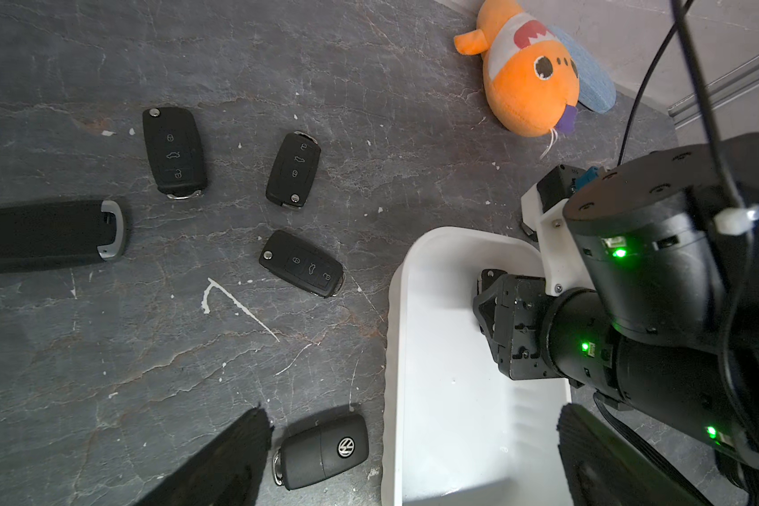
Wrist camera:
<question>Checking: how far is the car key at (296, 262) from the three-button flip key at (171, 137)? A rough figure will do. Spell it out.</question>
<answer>thirteen centimetres</answer>
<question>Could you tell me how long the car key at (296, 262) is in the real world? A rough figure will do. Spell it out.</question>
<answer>seven centimetres</answer>
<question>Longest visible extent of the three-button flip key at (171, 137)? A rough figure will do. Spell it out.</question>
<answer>seven centimetres</answer>
